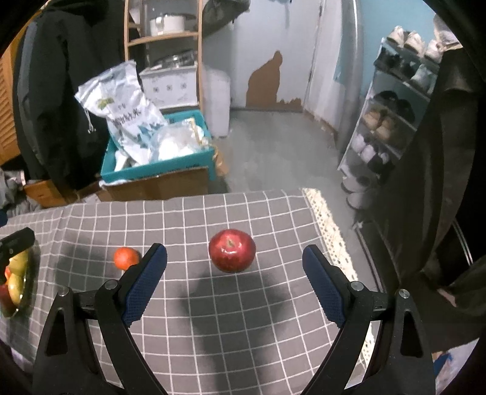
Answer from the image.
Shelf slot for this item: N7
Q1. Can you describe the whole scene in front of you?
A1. My dark gripper parts are over a table covered with a grey checked cloth, with a round red fruit and a smaller orange one on it. Beyond the table there is a teal container holding bags, and shelves holding shoes stand on the right. The floor is grey and the wall at the back has a brown patch.

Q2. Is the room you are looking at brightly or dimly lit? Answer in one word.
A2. Brightly

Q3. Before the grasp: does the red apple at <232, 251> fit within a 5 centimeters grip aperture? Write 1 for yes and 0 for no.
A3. 0

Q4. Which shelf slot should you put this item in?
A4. Slot N7

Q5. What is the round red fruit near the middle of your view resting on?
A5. It is resting on a grey checked cloth.

